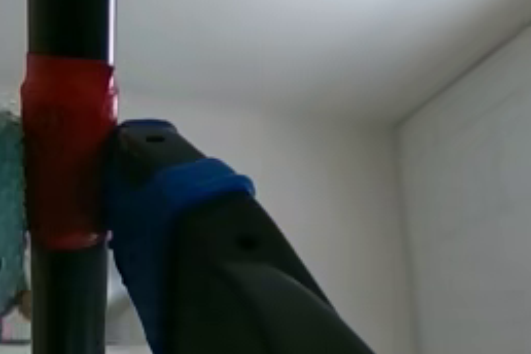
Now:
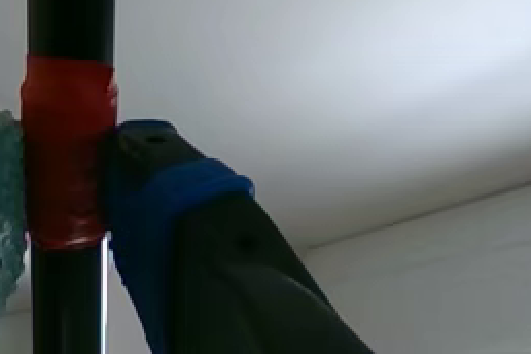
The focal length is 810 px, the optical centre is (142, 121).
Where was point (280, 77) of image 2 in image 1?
out of view
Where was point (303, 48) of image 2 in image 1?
out of view
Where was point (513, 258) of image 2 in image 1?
out of view
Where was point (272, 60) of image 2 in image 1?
out of view
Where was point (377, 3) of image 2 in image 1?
out of view
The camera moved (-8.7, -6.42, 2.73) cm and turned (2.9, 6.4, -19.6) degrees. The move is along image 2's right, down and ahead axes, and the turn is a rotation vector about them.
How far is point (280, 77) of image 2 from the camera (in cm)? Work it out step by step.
In image 1: out of view, so can't triangulate
Depth by eye ~ 209.5 cm
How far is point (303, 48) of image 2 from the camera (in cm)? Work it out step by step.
In image 1: out of view, so can't triangulate
Depth by eye ~ 195.9 cm
